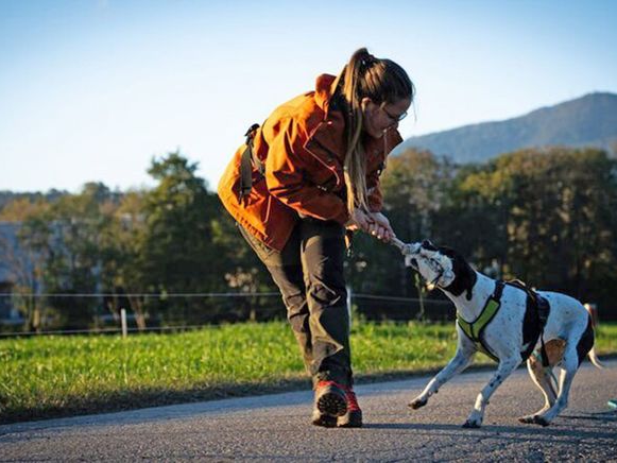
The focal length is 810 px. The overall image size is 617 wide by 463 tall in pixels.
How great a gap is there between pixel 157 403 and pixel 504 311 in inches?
116

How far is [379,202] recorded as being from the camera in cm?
513

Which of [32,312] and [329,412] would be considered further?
[32,312]

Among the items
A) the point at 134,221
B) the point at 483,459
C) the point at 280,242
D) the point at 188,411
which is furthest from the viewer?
the point at 134,221

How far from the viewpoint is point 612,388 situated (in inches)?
288

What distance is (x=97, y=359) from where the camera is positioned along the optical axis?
34.0ft

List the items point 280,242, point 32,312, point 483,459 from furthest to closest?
point 32,312 > point 280,242 > point 483,459

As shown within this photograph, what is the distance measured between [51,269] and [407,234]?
21956 millimetres

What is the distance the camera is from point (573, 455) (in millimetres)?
4462

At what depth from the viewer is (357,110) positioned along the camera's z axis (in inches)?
180

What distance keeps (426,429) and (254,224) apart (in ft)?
5.41

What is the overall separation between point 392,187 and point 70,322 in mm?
21854

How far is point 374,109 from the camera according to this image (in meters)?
4.59

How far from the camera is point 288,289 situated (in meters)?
5.23

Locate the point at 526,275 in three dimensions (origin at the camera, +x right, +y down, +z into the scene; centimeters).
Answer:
(1392, 282, 5151)

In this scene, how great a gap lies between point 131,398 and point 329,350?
237 centimetres

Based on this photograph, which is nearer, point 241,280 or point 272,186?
point 272,186

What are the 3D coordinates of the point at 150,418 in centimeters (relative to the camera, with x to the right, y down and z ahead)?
(-109, 129, 555)

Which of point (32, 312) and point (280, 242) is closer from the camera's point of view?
point (280, 242)

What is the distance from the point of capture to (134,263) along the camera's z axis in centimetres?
4559

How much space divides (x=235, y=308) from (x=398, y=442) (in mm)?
33013

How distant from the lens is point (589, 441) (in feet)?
15.9

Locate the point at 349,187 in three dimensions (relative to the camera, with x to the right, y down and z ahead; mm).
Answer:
(240, -256, 4672)
